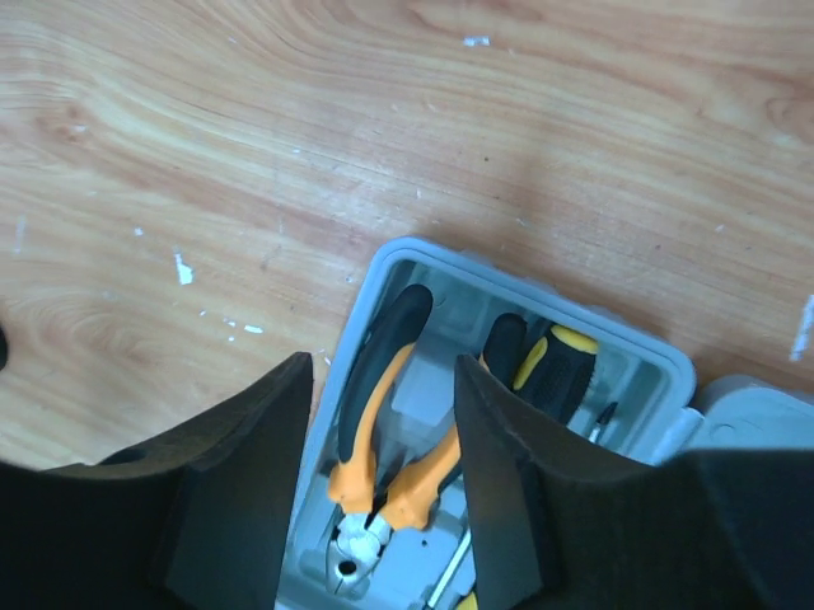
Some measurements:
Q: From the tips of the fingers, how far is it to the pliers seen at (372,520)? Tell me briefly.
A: The pliers seen at (372,520) is located 103 millimetres from the end effector's fingertips.
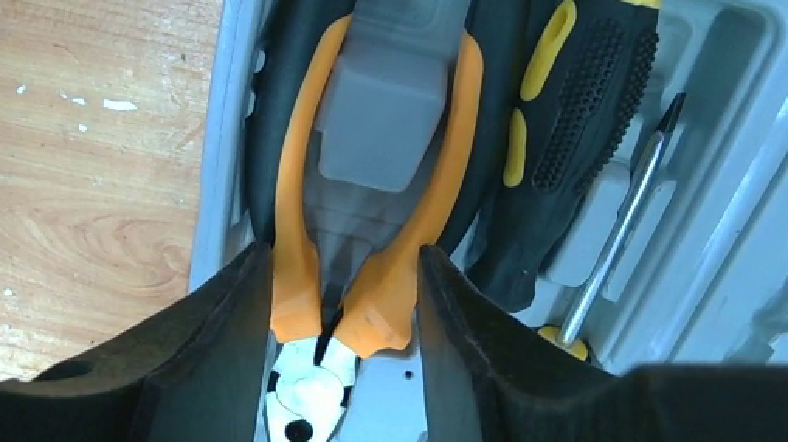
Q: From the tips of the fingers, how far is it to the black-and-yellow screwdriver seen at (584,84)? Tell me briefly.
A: The black-and-yellow screwdriver seen at (584,84) is located 69 millimetres from the end effector's fingertips.
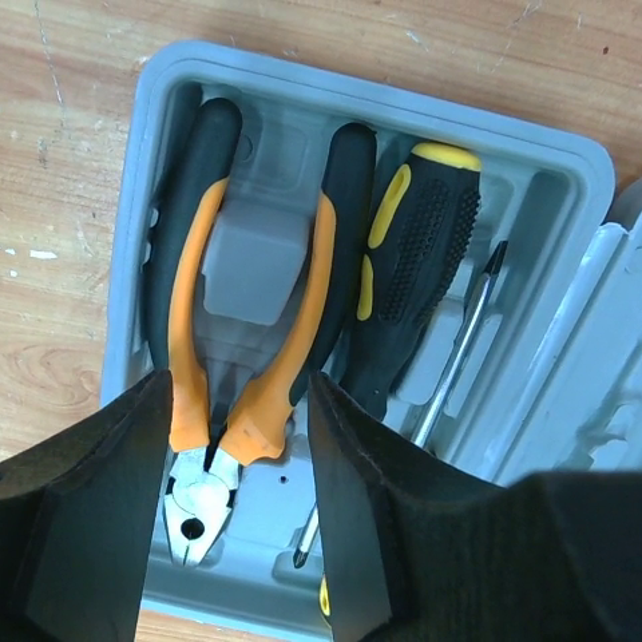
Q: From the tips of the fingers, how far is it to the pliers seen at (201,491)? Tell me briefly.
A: The pliers seen at (201,491) is located 51 millimetres from the end effector's fingertips.
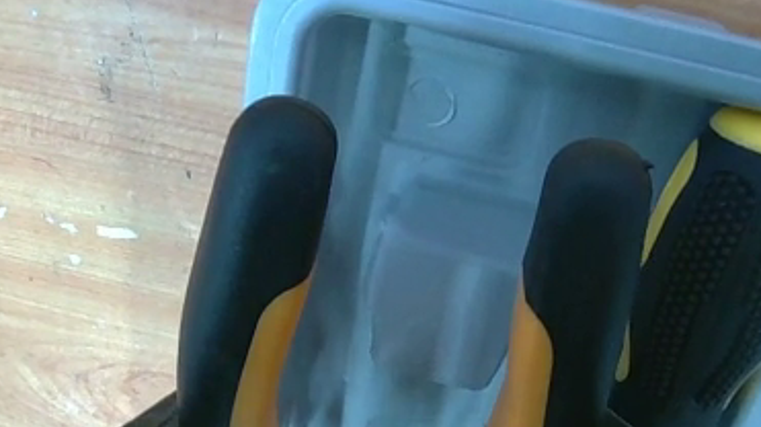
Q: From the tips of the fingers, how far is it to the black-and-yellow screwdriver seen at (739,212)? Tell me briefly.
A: The black-and-yellow screwdriver seen at (739,212) is located 71 millimetres from the end effector's fingertips.
